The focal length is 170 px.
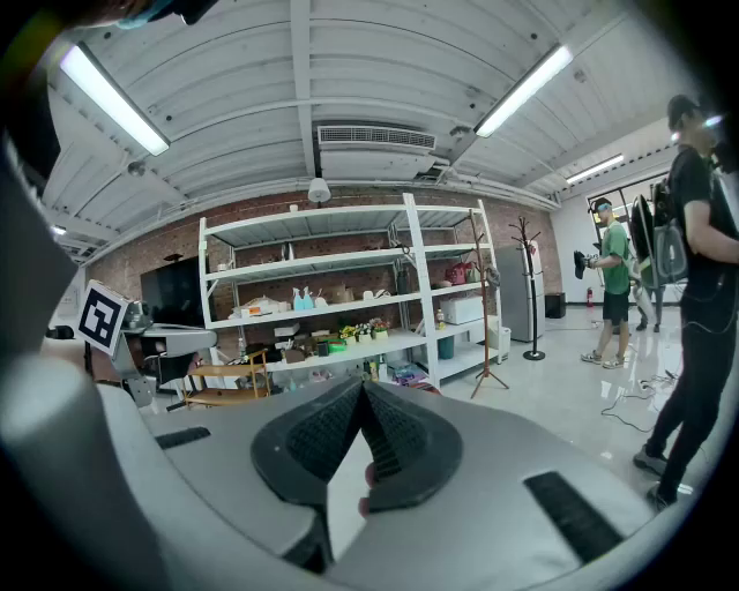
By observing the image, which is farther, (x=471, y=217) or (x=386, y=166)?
(x=386, y=166)

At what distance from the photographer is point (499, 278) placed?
1.293 meters

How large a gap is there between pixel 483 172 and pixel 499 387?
330.3 cm

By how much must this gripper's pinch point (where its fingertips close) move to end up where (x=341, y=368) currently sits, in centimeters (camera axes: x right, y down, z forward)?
(-29.1, 84.1, 191.2)

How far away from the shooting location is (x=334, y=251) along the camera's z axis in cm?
203.7

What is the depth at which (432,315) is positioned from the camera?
1.560 meters

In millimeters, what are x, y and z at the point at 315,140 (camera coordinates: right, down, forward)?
(-532, -1657, 1464)

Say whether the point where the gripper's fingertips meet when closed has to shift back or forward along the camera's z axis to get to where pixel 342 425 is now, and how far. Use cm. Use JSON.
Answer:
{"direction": "back", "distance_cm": 3.5}

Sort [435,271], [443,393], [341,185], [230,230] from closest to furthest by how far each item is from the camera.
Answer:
[230,230] < [443,393] < [341,185] < [435,271]

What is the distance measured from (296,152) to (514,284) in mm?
3477

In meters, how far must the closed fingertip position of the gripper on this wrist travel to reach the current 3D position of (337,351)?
1.491

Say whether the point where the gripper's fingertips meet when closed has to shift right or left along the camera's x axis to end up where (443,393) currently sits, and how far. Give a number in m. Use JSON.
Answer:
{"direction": "right", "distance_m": 0.785}

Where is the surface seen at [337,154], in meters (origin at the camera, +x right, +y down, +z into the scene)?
(-0.284, -1.440, 1.484)

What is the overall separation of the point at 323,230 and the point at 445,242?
1.662 meters

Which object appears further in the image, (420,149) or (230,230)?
(420,149)

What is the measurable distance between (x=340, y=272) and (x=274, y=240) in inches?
34.28

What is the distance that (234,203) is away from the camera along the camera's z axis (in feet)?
5.959

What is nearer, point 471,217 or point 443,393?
point 471,217

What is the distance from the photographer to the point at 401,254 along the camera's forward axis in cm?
155.0

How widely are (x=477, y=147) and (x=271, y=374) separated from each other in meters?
3.924

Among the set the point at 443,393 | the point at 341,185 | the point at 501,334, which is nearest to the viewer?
the point at 443,393

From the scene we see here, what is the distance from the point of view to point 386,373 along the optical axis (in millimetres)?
1661

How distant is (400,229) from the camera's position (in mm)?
2144

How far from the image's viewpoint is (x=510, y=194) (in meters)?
2.377

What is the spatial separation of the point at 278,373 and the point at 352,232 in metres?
1.842

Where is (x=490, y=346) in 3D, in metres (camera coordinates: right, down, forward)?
(1.581, 0.656, 1.901)

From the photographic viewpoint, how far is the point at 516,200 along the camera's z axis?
2.596 metres
